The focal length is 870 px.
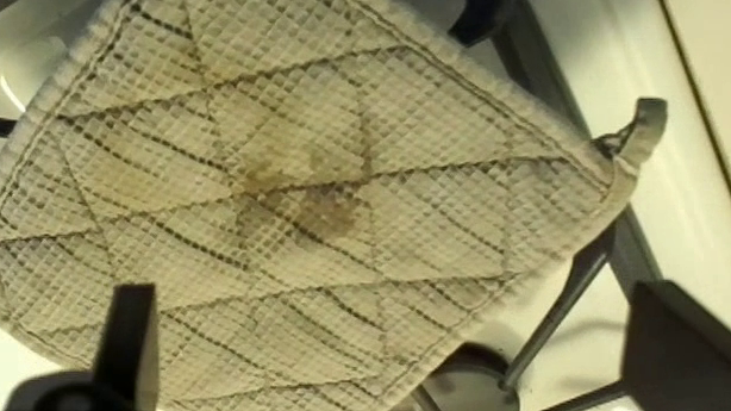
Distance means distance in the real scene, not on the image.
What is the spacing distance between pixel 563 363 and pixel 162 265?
0.31 m

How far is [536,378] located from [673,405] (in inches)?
15.53

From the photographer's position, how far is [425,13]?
0.40 metres

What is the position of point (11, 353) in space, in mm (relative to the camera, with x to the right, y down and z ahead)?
(-198, 83, 466)

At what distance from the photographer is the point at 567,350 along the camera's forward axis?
1.727ft

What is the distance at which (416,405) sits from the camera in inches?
20.34

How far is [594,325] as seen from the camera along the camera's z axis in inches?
20.20

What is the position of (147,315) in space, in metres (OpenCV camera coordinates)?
(-0.035, 0.018, 0.138)

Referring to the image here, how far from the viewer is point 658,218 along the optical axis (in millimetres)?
451

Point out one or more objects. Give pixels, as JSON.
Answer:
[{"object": "beige quilted pot holder", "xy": [287, 166]}]

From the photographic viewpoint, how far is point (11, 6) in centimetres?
35.5

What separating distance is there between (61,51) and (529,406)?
0.34 metres

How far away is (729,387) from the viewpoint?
13.7cm

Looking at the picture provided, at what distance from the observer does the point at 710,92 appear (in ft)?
1.33

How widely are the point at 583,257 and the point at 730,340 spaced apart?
305 millimetres
